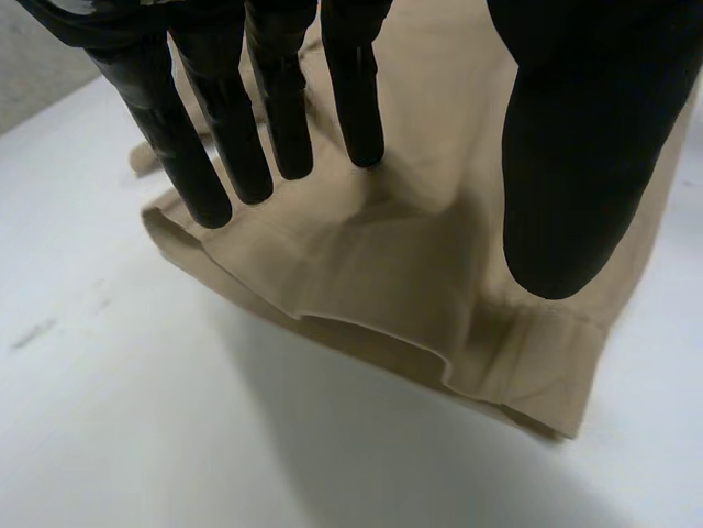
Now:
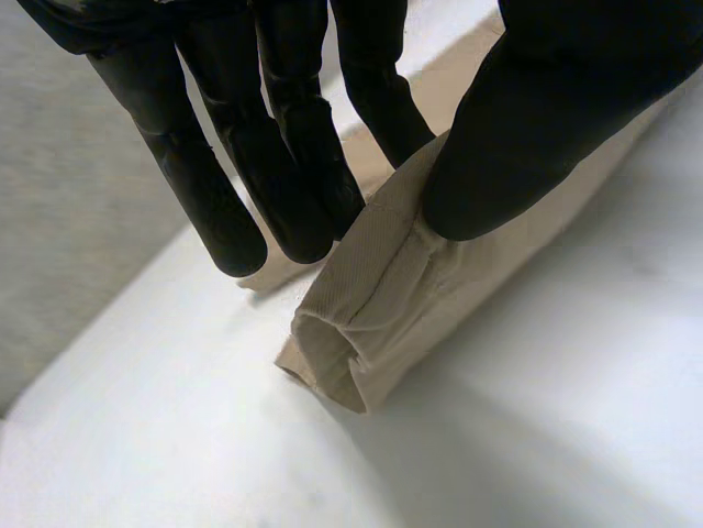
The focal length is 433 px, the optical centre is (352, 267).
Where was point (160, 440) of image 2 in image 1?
out of view
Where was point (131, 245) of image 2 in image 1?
[29, 80]
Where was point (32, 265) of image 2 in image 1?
out of view
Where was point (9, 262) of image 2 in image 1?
out of view
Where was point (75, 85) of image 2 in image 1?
out of view
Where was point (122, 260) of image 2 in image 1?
[16, 93]
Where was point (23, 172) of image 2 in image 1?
out of view
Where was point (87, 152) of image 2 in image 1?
out of view
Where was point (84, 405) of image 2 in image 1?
out of view
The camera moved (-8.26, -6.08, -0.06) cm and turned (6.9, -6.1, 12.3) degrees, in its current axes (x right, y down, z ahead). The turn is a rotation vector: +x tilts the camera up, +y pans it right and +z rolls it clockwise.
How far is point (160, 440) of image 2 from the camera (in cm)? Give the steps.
Match in image 1: out of view, so can't triangulate
Depth by eye ~ 37.8 cm
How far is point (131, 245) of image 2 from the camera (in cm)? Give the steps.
Match in image 1: (29, 80)
Lens distortion: small
Corrected for the turn = (29, 80) rotated by (-6.9, 6.1, -12.3) degrees = (81, 209)
Shift in x = 81 - 131 = -50 px
Pixels from centre = 81 - 352 = -271 px
Depth = (focal length * move right - pixels from centre * move ahead) / shift = (433 * (-8.26) - (-271) * (-0.06)) / (-50) = (-3576.58 - 16.26) / (-50) = -3592.84 / (-50) = 71.9 cm
